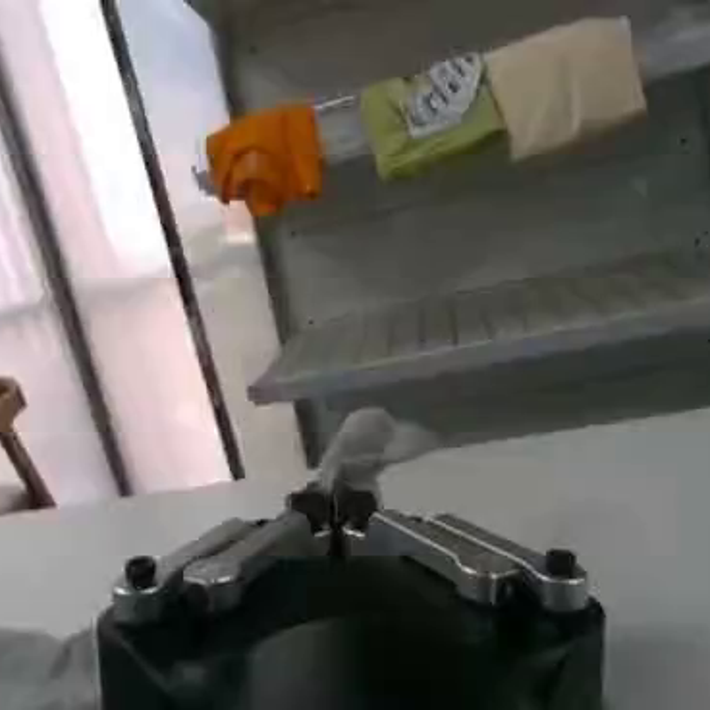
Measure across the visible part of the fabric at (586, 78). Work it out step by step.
Actual size ≈ 19.1 cm
Edge pixels: (498, 107), (636, 63)
Size in the image = √((636 - 498)² + (107 - 63)²) = 145 px
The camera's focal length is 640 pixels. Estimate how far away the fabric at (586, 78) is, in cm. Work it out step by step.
Depth = focal length · actual size / size in the image = 640 · 19.1 / 145 = 84.3 cm
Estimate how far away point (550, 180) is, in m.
1.273
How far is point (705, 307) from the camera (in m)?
0.924
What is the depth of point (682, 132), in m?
1.201
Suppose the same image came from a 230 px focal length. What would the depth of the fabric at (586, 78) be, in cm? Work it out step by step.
Depth = focal length · actual size / size in the image = 230 · 19.1 / 145 = 30.3 cm
